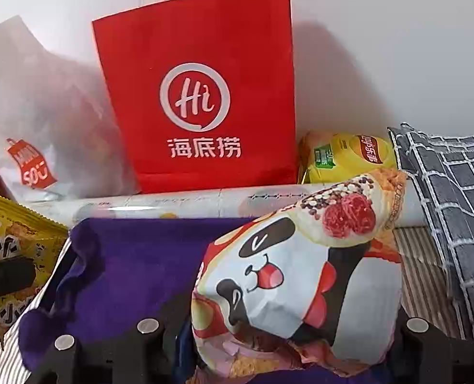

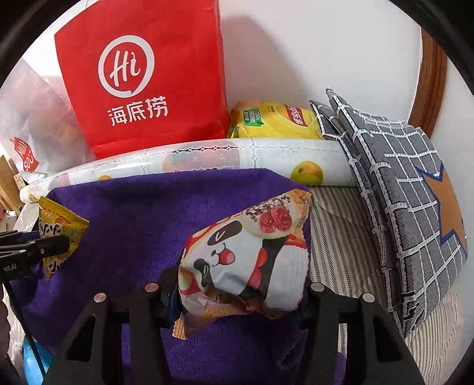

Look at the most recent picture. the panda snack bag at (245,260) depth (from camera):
6.8 centimeters
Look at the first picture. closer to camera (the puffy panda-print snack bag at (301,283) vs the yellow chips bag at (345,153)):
the puffy panda-print snack bag
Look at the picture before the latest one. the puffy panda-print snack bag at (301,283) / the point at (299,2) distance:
40.0 centimeters
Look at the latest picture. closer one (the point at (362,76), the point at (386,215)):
the point at (386,215)
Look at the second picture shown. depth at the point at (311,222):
18.1 centimeters
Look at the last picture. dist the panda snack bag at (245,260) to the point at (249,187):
11.6 centimeters
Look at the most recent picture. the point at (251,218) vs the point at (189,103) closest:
the point at (251,218)
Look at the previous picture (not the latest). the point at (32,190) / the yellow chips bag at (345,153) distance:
49.2 centimeters
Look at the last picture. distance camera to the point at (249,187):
17.6 centimeters
